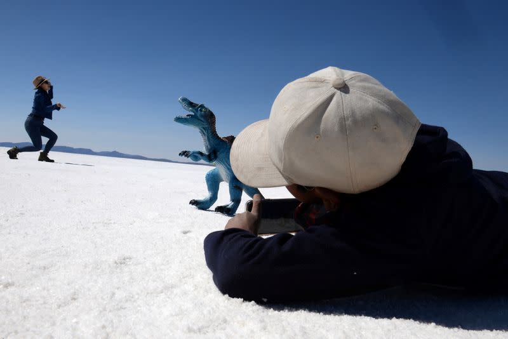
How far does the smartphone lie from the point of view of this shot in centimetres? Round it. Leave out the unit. 78
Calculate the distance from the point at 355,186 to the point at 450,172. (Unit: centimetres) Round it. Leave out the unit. 10
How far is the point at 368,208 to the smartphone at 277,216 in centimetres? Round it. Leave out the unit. 33
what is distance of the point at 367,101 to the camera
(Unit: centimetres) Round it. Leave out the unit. 44
